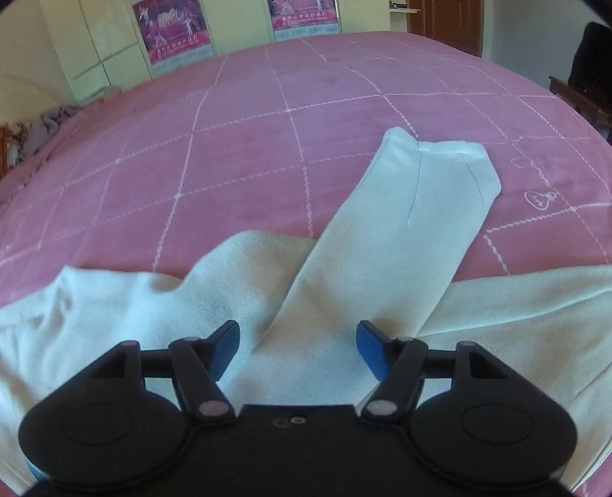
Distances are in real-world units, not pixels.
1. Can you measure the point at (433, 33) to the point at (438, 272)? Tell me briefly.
~258.2 centimetres
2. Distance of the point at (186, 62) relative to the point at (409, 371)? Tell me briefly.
Just about 185.6 centimetres.
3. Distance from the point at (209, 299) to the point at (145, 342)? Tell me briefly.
That's roughly 5.8 centimetres.
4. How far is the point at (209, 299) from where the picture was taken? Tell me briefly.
I'd estimate 18.9 centimetres.
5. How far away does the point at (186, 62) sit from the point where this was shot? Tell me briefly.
128.7 centimetres or so.
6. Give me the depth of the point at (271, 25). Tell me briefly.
The depth is 121.9 centimetres.
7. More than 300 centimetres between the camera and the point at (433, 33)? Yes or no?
No.
